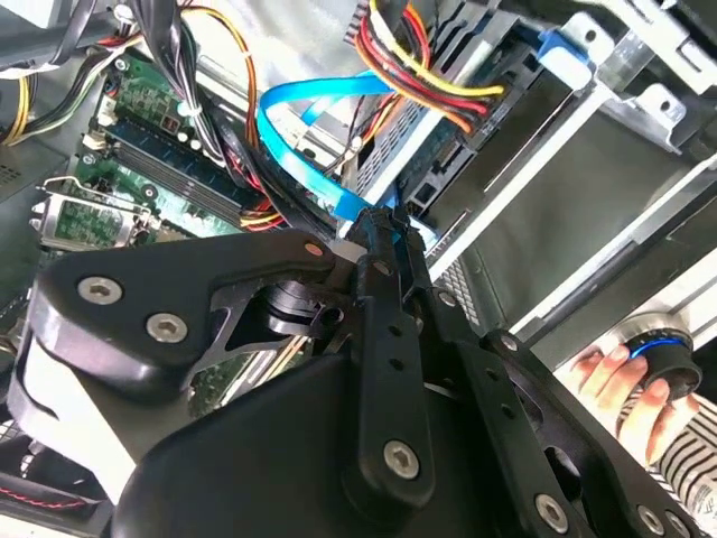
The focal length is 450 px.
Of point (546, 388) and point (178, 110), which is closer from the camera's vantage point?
point (546, 388)

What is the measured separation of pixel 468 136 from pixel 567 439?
0.312 feet

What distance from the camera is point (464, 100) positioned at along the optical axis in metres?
0.144

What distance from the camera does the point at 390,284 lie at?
11.2cm

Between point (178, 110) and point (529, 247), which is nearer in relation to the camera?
point (529, 247)

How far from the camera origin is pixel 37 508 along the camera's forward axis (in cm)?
27.4

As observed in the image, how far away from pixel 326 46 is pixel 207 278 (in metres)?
0.239

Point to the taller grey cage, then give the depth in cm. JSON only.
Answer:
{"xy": [527, 135], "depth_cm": 15.4}

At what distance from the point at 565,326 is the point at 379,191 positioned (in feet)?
0.297

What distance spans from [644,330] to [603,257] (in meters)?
0.281

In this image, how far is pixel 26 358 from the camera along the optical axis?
69 millimetres

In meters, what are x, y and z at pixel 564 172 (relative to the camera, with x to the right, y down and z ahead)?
(0.113, -0.052, 0.241)

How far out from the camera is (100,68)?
0.263m

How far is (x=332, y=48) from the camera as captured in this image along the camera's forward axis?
10.93 inches

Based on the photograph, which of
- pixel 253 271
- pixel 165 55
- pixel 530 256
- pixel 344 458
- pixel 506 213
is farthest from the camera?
pixel 506 213

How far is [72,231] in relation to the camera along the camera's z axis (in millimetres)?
333

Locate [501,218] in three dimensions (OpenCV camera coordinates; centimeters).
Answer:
(9.1, -3.1, 28.0)

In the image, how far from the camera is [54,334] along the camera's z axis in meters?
0.064
